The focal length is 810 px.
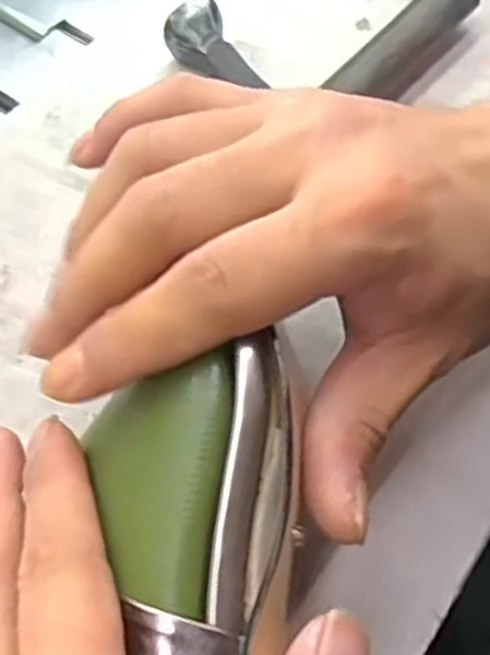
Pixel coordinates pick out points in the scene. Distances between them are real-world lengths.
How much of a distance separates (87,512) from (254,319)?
0.203ft

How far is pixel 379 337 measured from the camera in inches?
8.73

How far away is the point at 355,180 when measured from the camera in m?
0.194

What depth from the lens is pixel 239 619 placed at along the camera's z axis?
0.633 feet

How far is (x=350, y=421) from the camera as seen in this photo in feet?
0.691

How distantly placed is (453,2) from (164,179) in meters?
0.217

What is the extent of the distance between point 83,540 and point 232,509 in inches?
1.42

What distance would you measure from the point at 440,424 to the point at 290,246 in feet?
0.406

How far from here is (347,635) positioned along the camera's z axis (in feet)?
0.634

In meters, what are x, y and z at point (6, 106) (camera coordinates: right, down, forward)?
(-0.129, -0.119, 0.429)

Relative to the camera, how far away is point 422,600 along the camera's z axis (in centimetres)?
26.1

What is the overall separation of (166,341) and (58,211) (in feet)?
0.494

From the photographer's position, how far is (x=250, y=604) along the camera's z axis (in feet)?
0.649

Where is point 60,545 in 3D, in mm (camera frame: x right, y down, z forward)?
(-43, 50, 188)

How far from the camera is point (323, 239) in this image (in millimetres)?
190

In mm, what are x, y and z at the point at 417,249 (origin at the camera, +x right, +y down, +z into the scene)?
(41, -19, 196)

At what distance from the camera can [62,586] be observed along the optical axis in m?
0.180
